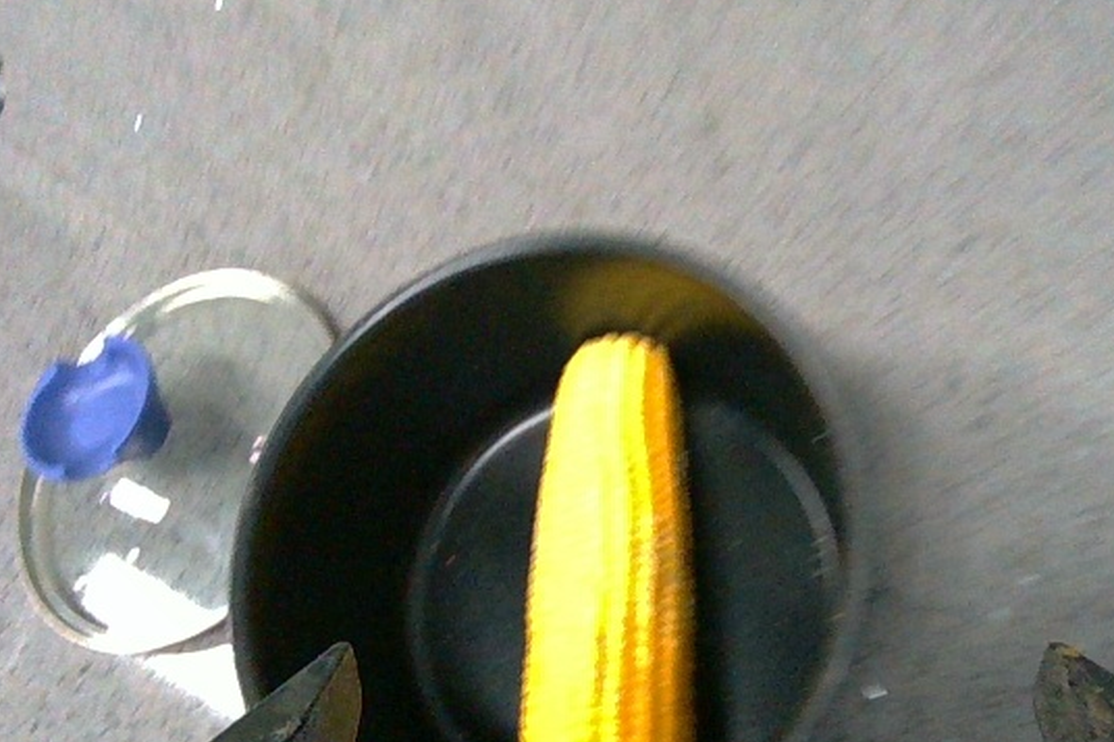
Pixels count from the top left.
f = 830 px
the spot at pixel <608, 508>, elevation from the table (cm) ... 5.2
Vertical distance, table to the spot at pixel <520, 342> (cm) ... 5.0
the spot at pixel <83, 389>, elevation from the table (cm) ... 6.5
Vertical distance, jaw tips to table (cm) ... 16.7
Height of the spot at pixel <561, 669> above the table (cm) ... 5.2
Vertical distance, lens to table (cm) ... 26.6
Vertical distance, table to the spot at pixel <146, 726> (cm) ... 0.0
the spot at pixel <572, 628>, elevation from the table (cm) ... 5.3
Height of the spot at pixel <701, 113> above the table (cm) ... 0.0
